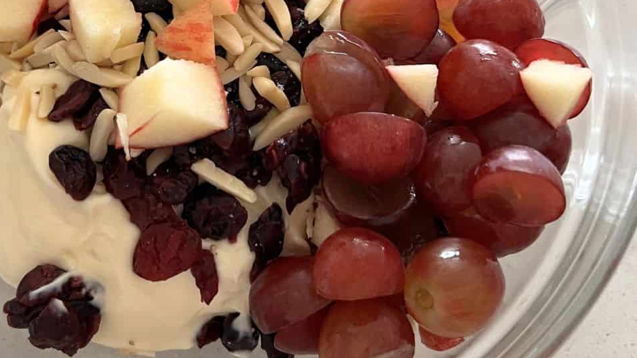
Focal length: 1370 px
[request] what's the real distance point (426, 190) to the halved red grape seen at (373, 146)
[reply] 2.0 centimeters.
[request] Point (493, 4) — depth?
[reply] 33.5 centimeters.
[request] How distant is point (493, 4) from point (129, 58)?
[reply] 9.0 centimeters.
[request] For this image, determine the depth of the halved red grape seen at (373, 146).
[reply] 31.0 centimeters.
